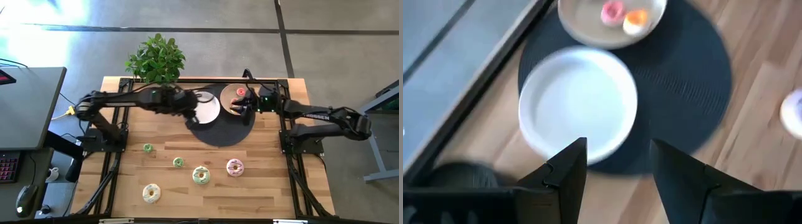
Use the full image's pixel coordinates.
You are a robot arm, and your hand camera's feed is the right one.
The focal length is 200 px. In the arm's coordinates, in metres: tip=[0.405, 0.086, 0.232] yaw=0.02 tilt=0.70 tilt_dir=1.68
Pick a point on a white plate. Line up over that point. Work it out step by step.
White plate: at (578, 102)
Where the gripper would land: (621, 174)
Error right in the image ≈ -0.072 m
Error up in the image ≈ 0.118 m
Image right, in the arm's axes = (cos(yaw), sin(yaw)) = (cos(0.02), sin(0.02)) = (1.000, 0.020)
Image up, in the arm's axes = (-sin(yaw), cos(yaw)) = (-0.020, 1.000)
Move = error right × image right + error up × image up = -0.072 × (1.000, 0.020) + 0.118 × (-0.020, 1.000) = (-0.074, 0.117) m
Target = tip + move = (0.405, 0.086) + (-0.074, 0.117) = (0.331, 0.203) m
Distance to move = √((-0.074)² + 0.117²) = 0.138 m
Already lined up (within 0.02 m)? 0.138 ≥ 0.02, so no
